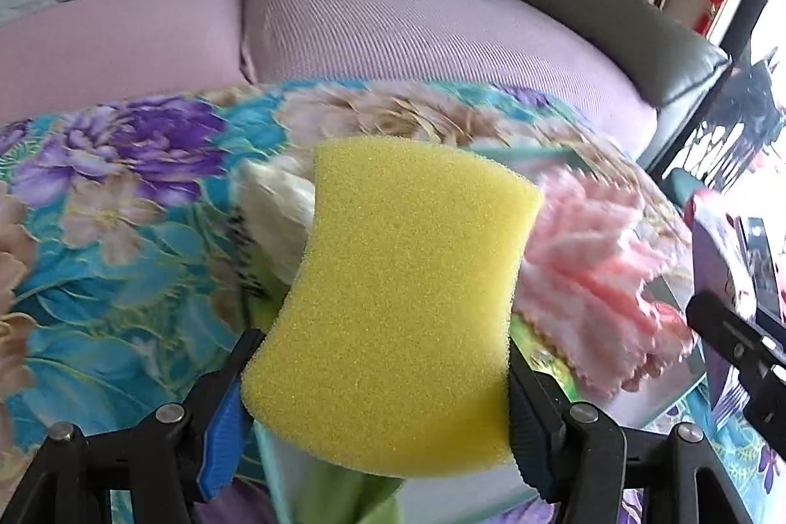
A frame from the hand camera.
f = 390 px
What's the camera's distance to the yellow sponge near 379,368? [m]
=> Its depth is about 0.089 metres.
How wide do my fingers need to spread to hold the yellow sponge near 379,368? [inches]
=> Best guess: 2.3 inches.
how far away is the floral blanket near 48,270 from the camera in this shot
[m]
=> The floral blanket near 48,270 sits about 0.197 metres away.
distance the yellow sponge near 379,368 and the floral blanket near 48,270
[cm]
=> Roughly 24.3 centimetres.
